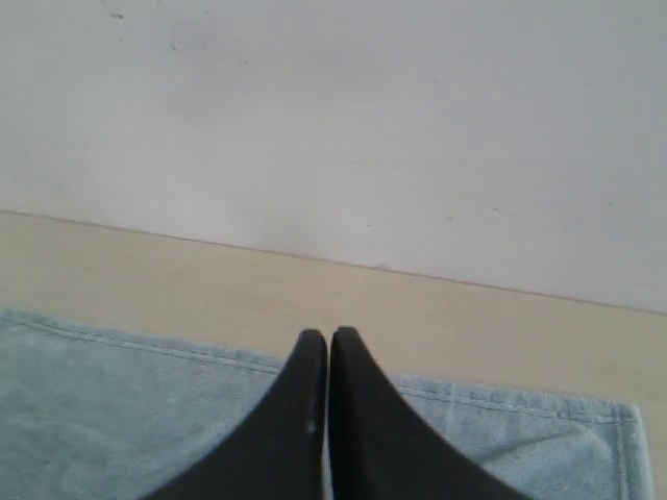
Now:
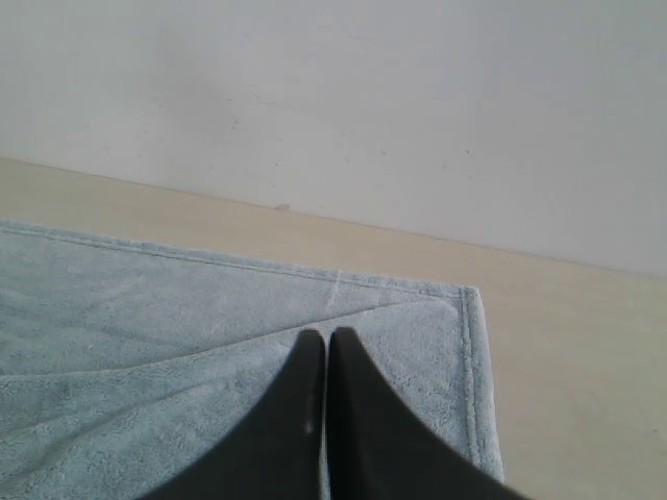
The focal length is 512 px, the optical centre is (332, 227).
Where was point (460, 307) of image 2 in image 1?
[614, 443]
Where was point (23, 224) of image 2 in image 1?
[129, 333]
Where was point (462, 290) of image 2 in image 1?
[615, 409]
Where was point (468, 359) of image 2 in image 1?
out of view
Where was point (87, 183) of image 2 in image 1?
[188, 258]
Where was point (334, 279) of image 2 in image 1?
[447, 399]
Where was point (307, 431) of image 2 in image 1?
on the gripper
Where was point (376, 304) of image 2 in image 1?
[503, 443]
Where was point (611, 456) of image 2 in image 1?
out of view
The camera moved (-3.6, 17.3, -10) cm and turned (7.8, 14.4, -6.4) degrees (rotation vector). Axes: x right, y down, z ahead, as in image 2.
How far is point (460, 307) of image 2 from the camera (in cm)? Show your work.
Same point in image 1: (614, 443)
Lens distortion: small
Corrected for the turn = (614, 443) rotated by (-7.8, -14.4, 6.4) degrees = (449, 528)
Parallax in y = 528 - 307 = 221 px
Pixels from centre = 528 - 227 = 301 px
Depth = (focal length × move down - pixels from centre × move ahead) / parallax = (512 × 17.3 - 301 × (-10)) / 221 = (8857.6 - (-3010)) / 221 = 11867.6 / 221 = 53.7 cm
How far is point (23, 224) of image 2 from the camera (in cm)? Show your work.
Same point in image 1: (129, 333)
Lens distortion: small
Corrected for the turn = (129, 333) rotated by (-7.8, -14.4, 6.4) degrees = (-71, 395)
Parallax in y = 395 - 224 = 171 px
Pixels from centre = 395 - 227 = 168 px
Depth = (focal length × move down - pixels from centre × move ahead) / parallax = (512 × 17.3 - 168 × (-10)) / 171 = (8857.6 - (-1680)) / 171 = 10537.6 / 171 = 61.6 cm
